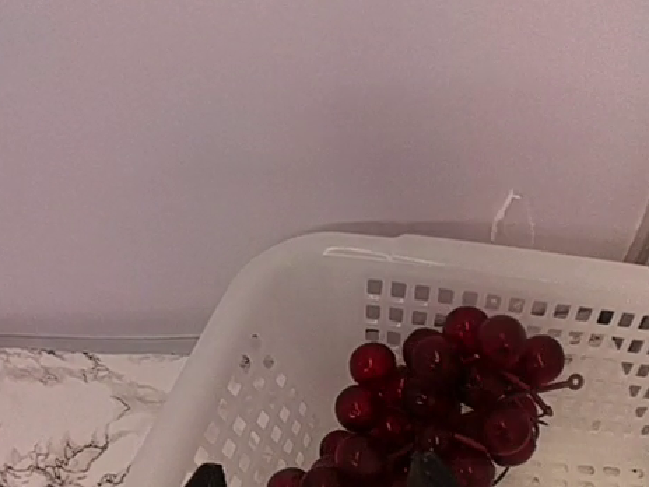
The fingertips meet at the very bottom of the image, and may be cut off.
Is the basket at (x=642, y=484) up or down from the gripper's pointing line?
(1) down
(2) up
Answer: 1
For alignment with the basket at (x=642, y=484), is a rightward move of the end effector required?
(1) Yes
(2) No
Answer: 1
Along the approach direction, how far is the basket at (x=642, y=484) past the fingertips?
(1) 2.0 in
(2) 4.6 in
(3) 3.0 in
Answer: 1
